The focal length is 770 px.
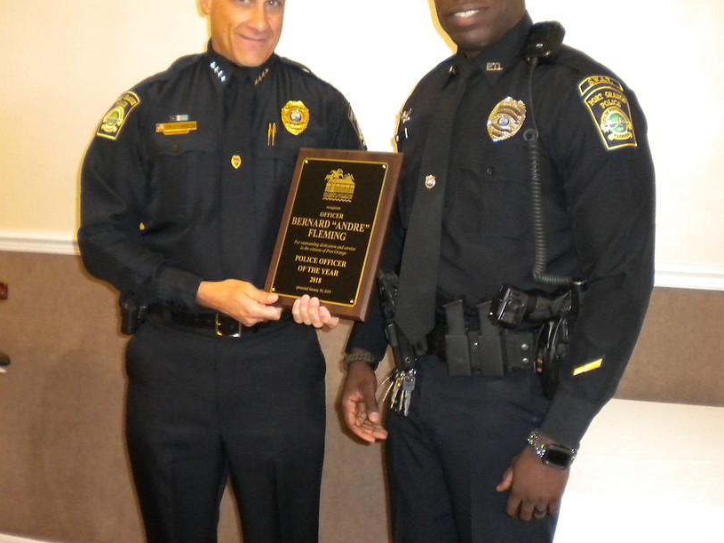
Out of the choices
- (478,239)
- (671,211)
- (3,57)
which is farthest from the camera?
(3,57)

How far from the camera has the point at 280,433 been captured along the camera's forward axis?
1801 millimetres

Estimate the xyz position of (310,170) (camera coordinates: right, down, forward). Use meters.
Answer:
(-0.12, -0.23, 1.75)

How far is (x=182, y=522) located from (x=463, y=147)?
1.11 metres

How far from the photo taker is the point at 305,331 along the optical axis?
1.89 meters

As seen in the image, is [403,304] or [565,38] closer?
[403,304]

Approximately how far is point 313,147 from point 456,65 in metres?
0.39

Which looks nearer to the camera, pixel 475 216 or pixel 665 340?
pixel 475 216

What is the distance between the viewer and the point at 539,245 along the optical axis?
1477 mm

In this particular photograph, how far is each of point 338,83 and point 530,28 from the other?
93 cm

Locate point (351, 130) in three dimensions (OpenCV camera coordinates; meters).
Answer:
(-0.03, -0.36, 1.98)

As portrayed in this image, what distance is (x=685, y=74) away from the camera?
2.15m

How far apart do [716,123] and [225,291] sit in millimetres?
1421

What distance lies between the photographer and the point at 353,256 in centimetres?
164

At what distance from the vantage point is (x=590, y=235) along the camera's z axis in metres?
1.41

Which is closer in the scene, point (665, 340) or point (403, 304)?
point (403, 304)

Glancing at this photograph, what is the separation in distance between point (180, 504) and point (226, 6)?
1180 mm

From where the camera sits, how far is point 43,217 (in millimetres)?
2673

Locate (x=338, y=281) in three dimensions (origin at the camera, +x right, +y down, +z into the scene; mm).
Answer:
(-49, 21, 1637)

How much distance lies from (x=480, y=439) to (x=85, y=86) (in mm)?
1840

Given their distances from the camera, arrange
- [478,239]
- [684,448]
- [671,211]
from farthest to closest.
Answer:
[671,211] → [684,448] → [478,239]

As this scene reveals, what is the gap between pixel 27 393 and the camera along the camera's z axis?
2769 millimetres

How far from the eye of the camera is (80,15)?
254cm
